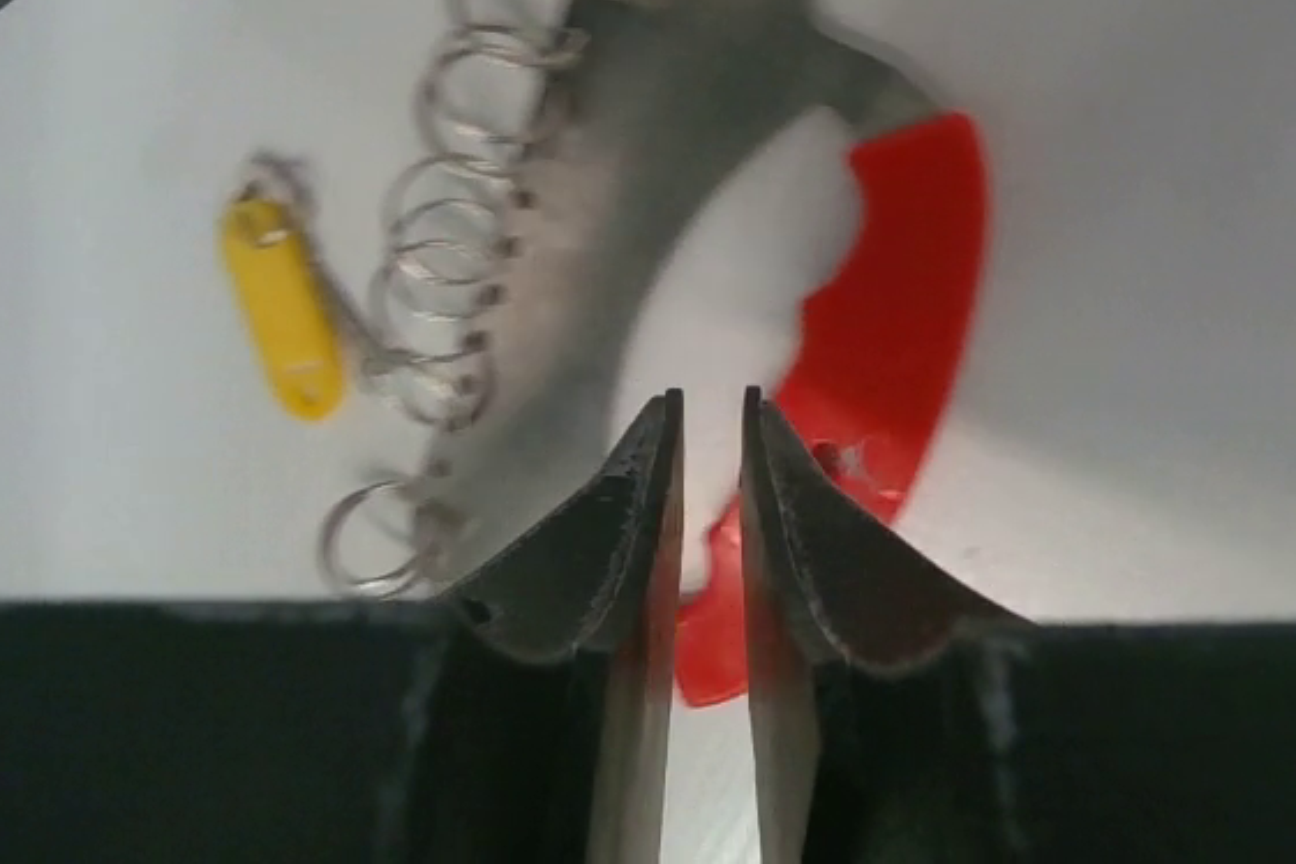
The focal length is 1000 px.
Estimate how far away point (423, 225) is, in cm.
19.6
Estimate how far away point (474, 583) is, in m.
0.08
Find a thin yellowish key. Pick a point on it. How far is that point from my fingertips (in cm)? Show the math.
Where the fingertips would meet: at (709, 423), depth ≈ 14.9 cm
Thin yellowish key: at (266, 250), depth ≈ 20.9 cm
Forward = object depth − fingertip depth = 20.9 − 14.9 = 6.0 cm
Right of the fingertips ≈ -9.4 cm
Down from the fingertips ≈ -2.9 cm
Distance = √(forward² + right² + down²) = √(6.0² + (-9.4)² + (-2.9)²) = 11.5 cm
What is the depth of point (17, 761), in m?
0.03
